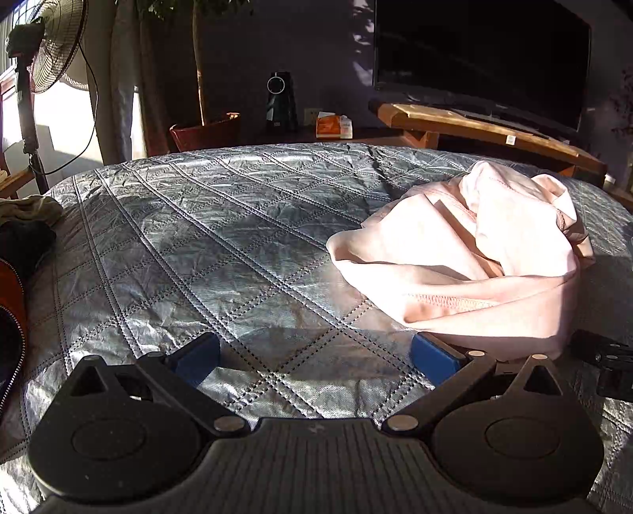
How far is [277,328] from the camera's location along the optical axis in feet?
0.532

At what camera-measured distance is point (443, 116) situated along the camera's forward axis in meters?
0.797

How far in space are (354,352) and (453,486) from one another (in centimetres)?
11.1

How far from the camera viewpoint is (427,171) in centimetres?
36.0

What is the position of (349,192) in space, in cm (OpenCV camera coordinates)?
(3.7, -8.1, 30.3)

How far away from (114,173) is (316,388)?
1.571ft

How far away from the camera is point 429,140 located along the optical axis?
0.831 m

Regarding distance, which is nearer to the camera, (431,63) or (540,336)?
(540,336)

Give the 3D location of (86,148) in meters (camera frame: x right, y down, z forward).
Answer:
(-0.838, -0.441, 0.771)

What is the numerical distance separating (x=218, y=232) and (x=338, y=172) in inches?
7.00

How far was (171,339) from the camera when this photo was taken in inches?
6.03

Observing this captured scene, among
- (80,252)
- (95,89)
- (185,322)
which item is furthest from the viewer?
(95,89)

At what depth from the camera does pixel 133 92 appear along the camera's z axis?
73.6 cm

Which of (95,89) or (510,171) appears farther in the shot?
(95,89)

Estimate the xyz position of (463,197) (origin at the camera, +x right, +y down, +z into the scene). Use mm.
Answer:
(124, -60, 220)

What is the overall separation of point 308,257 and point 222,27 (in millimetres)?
1227

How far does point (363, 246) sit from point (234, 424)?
16.4cm

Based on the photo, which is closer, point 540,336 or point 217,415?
point 217,415

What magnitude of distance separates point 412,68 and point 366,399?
1.054m

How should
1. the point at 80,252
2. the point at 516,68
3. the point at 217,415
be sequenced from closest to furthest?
the point at 217,415, the point at 80,252, the point at 516,68

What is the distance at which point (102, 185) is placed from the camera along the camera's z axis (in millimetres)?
362

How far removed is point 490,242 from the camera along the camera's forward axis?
16.5 cm

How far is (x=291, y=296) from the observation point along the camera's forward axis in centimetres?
18.2
